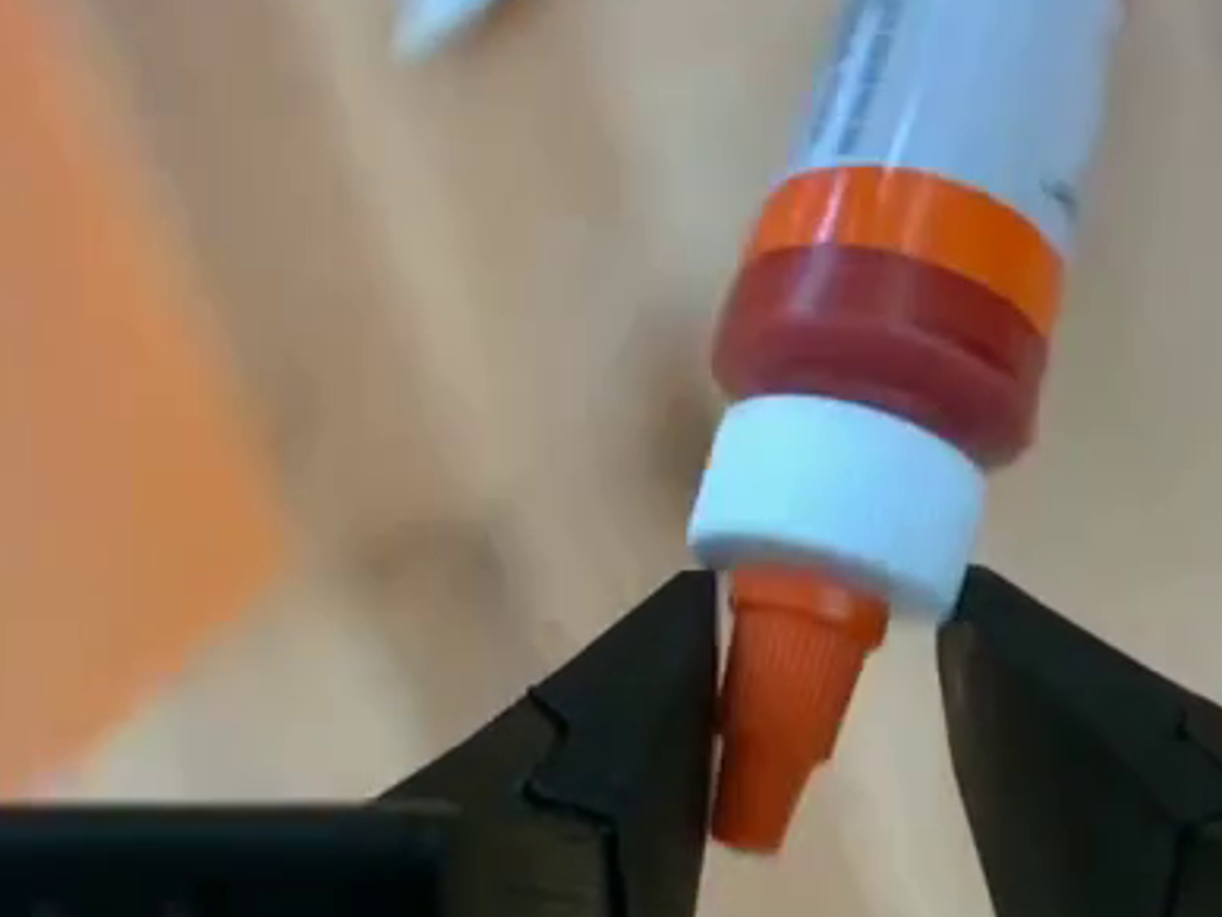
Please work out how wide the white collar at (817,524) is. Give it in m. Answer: 0.015 m wide.
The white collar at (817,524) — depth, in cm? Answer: 8.9 cm from the camera.
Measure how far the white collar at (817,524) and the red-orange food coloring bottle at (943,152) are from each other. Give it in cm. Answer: My estimate is 3.7 cm.
